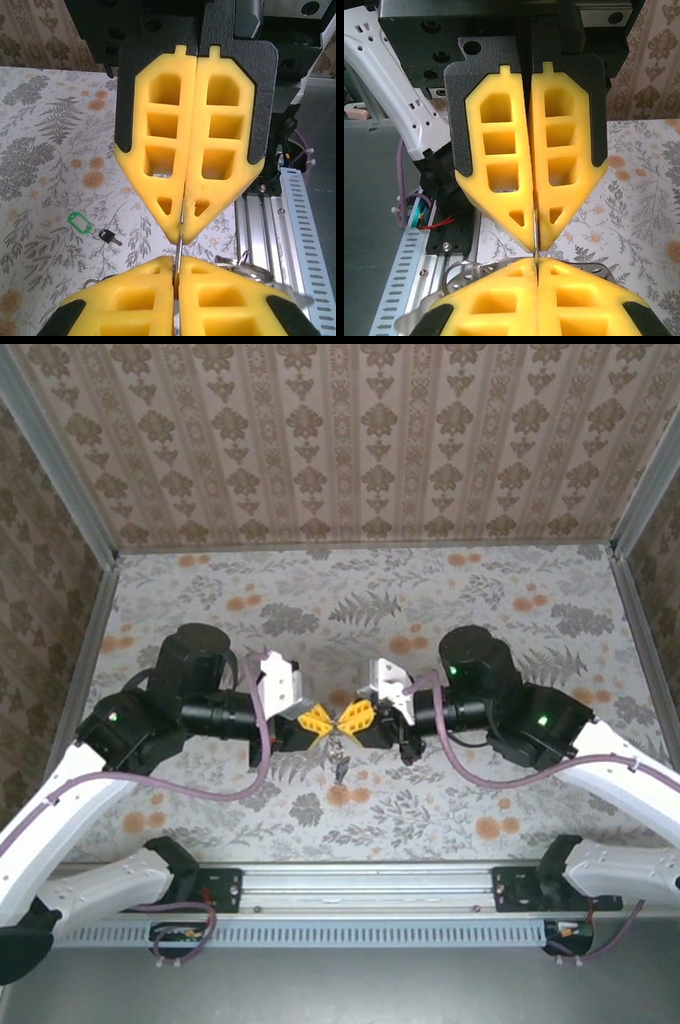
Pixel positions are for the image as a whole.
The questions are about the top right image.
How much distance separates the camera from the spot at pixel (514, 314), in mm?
61 millimeters
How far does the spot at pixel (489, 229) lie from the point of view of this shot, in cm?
47.1 centimeters
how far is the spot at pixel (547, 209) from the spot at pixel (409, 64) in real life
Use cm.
8.2 centimeters
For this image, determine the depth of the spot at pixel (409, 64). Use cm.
11.6 centimeters
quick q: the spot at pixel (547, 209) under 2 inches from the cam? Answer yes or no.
no
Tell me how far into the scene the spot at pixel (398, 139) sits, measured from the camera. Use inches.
26.3 inches
